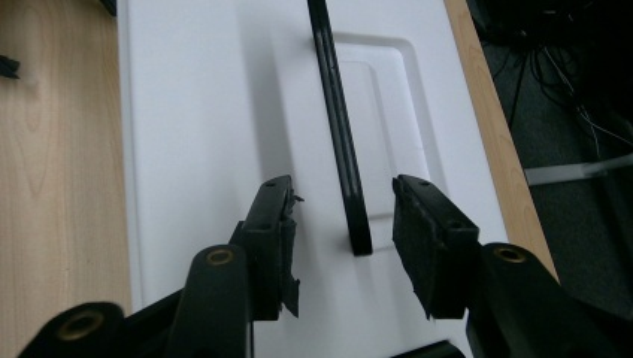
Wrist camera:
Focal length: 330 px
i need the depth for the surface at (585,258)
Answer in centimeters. 135.0 cm
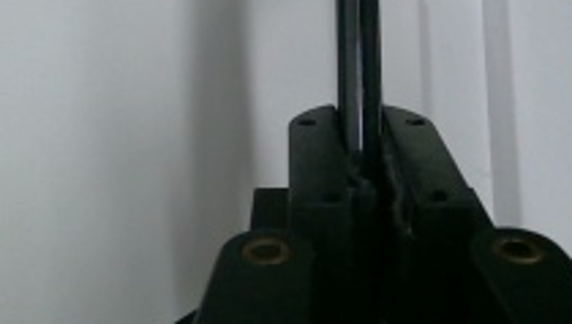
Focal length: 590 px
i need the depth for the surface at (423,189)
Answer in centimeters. 8.0 cm
